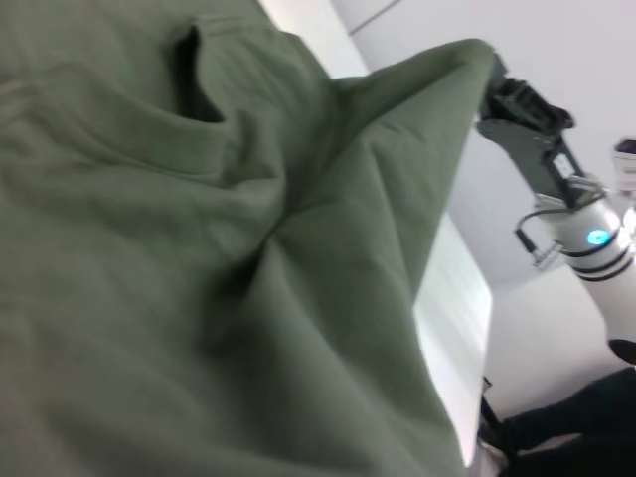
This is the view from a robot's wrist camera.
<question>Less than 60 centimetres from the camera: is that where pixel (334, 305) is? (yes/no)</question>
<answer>yes</answer>
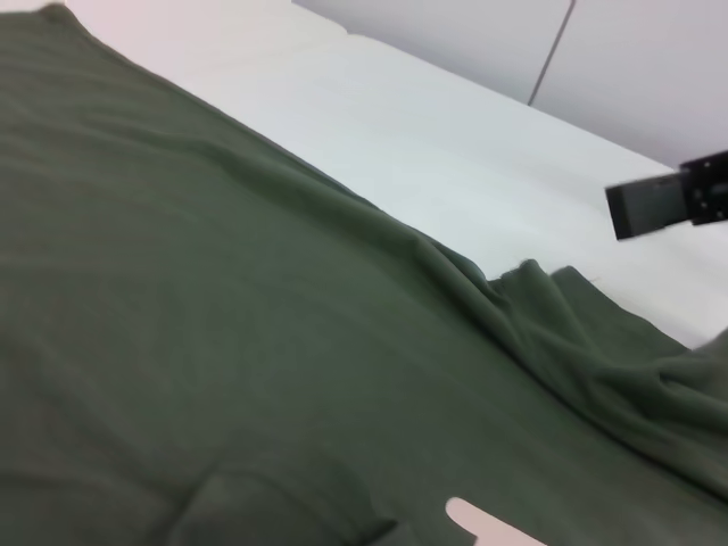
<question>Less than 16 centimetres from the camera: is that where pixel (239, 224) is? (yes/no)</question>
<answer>no</answer>
